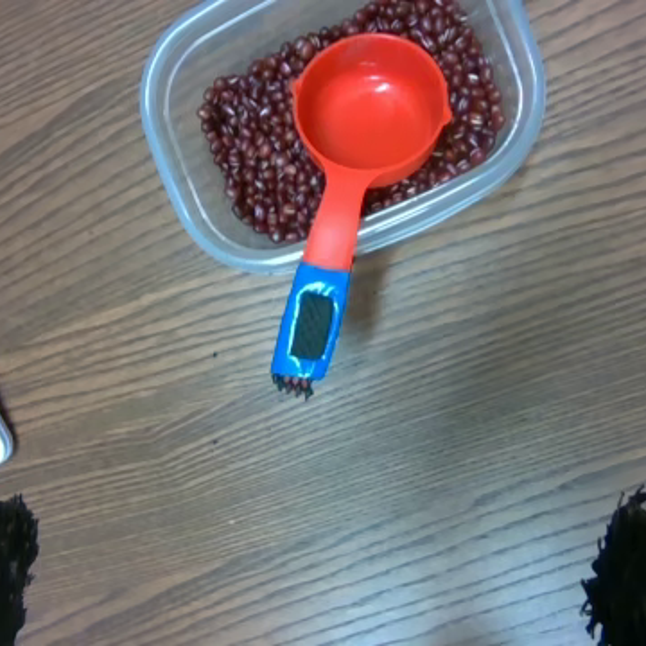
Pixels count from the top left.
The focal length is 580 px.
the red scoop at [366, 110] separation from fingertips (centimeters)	21.9
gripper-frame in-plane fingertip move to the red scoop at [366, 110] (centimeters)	1.9 to the right; 4.8 up
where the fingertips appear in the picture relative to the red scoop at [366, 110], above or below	below
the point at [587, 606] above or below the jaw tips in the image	below
